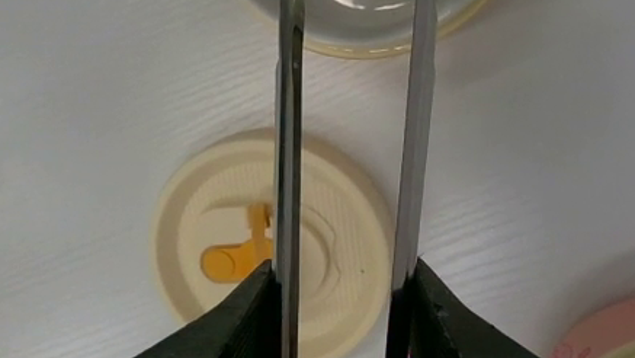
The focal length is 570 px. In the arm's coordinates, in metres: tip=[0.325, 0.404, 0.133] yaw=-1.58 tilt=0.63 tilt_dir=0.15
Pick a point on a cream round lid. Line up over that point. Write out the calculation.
Cream round lid: at (214, 224)
Spot straight below the gripper: (375, 174)
Offset right in the picture ~ -0.073 m
Offset up in the picture ~ -0.023 m
Picture right, in the arm's axes = (cos(yaw), sin(yaw)) = (cos(-1.58), sin(-1.58)) = (-0.009, -1.000)
Picture up, in the arm's axes = (-sin(yaw), cos(yaw)) = (1.000, -0.009)
Move = offset right * picture right + offset up * picture up = -0.073 * (-0.009, -1.000) + (-0.023) * (1.000, -0.009) = (-0.022, 0.073) m
Goal = tip + move = (0.325, 0.404) + (-0.022, 0.073) = (0.303, 0.477) m
Distance to move = sqrt((-0.022)**2 + 0.073**2) = 0.076 m
Lined up before the move (within 0.02 m)? 0.076 >= 0.02, so no
